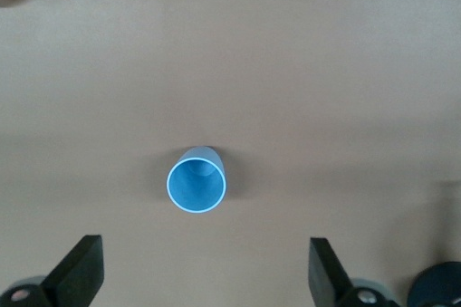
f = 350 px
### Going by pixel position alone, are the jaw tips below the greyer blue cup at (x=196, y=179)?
Yes.

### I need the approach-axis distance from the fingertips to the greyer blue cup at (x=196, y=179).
Approx. 38.1cm.

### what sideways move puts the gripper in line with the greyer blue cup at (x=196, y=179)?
About 4.1cm to the left, I think.

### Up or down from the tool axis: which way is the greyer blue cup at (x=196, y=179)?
Move the gripper down.

